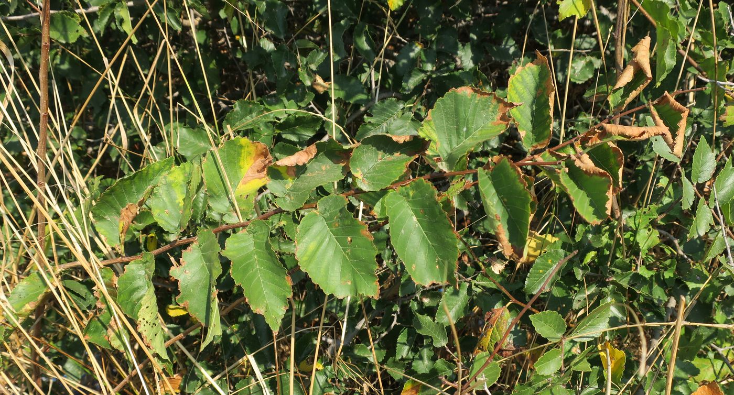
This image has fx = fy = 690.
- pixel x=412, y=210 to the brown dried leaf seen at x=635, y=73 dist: 24.0 cm
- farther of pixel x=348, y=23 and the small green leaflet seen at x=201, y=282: pixel x=348, y=23
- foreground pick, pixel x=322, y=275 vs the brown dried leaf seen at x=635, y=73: pixel x=322, y=275
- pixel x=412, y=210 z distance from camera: 47.8 cm
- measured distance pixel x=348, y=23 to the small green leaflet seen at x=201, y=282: 34.3 cm
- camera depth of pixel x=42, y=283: 59.1 cm
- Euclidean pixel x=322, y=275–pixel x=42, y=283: 27.1 cm
